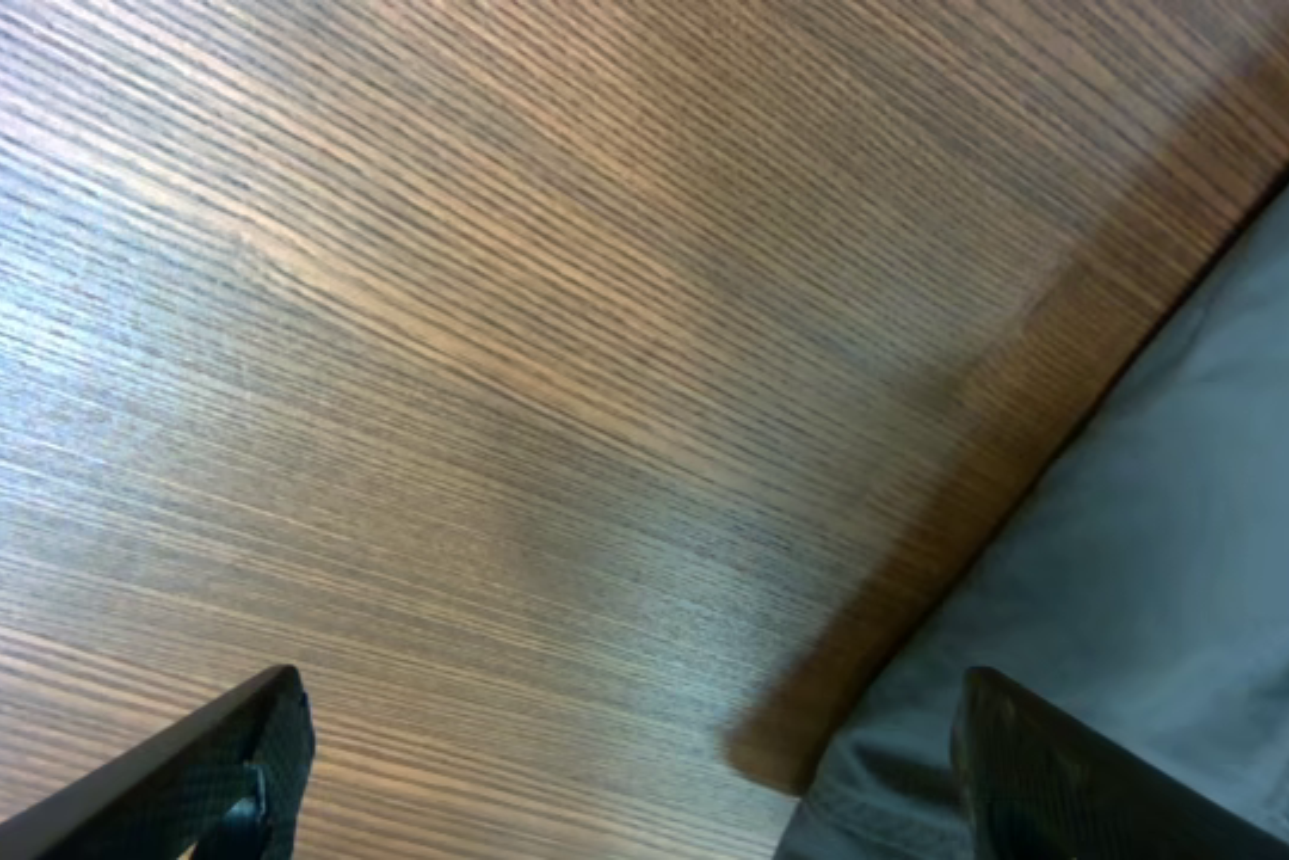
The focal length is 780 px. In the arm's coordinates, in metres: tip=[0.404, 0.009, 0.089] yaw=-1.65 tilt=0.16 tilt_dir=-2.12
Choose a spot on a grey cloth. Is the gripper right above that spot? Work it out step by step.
Grey cloth: at (1180, 593)
Going straight down, the gripper lands at: (574, 359)
Offset right in the image: about 0.181 m
Offset up in the image: about -0.081 m
Image right, in the arm's axes = (cos(yaw), sin(yaw)) = (cos(-1.65), sin(-1.65)) = (-0.079, -0.997)
Image up, in the arm's axes = (-sin(yaw), cos(yaw)) = (0.997, -0.079)
Move = offset right * image right + offset up * image up = 0.181 * (-0.079, -0.997) + (-0.081) * (0.997, -0.079) = (-0.095, -0.174) m
Goal = tip + move = (0.404, 0.009) + (-0.095, -0.174) = (0.309, -0.165) m
Distance to move = sqrt((-0.095)^2 + (-0.174)^2) = 0.198 m
Lined up (within 0.02 m)? 0.198 >= 0.02, so no
